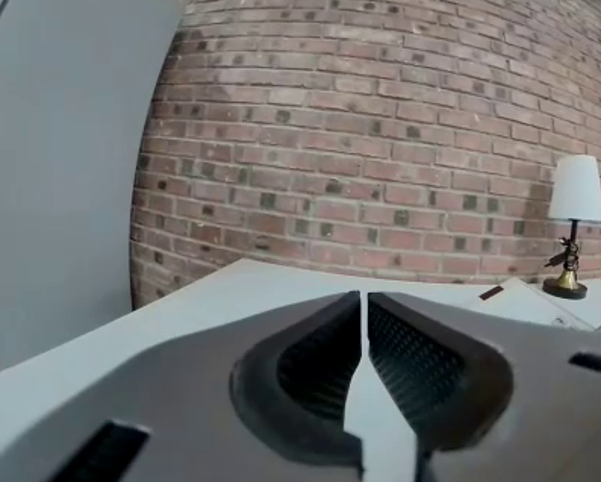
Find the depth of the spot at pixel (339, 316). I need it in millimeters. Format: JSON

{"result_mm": 95}

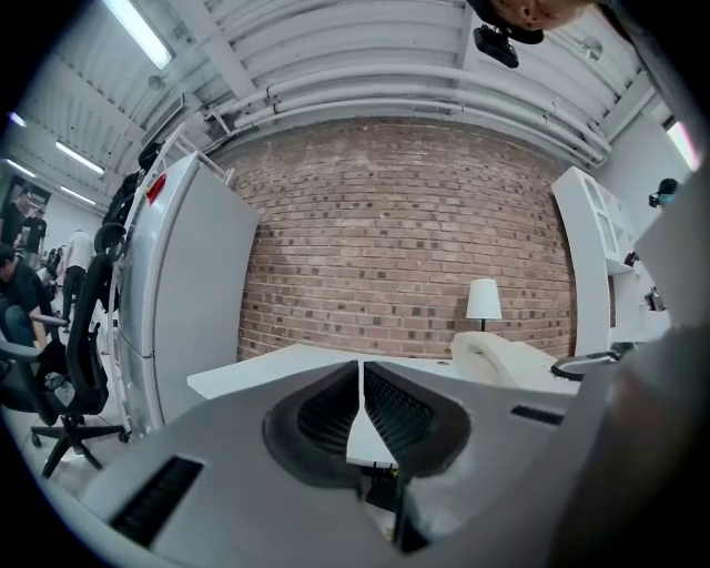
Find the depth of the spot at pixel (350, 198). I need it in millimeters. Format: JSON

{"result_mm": 941}

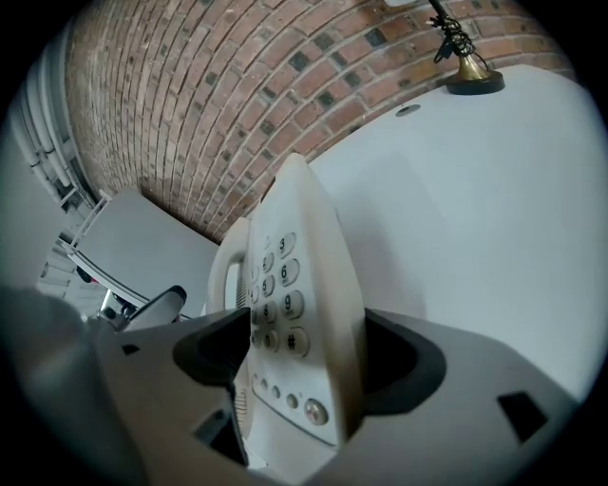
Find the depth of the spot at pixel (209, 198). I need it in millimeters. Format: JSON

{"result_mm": 627}

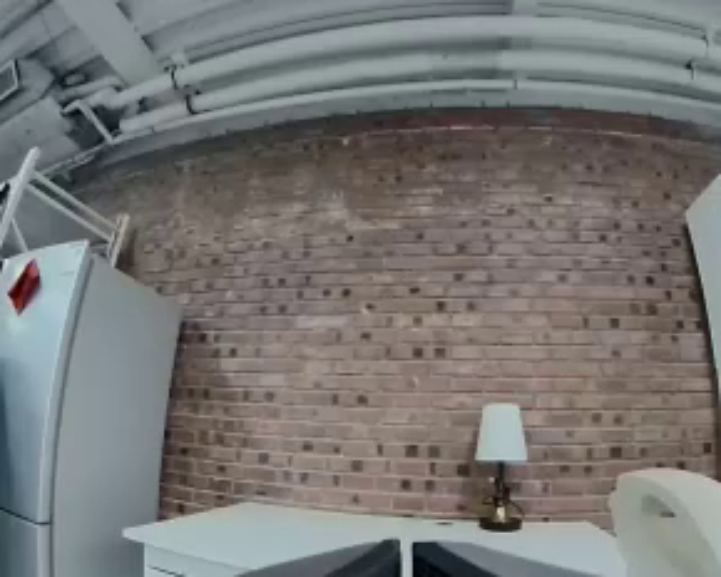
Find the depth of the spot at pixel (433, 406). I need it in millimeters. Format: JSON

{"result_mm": 1216}

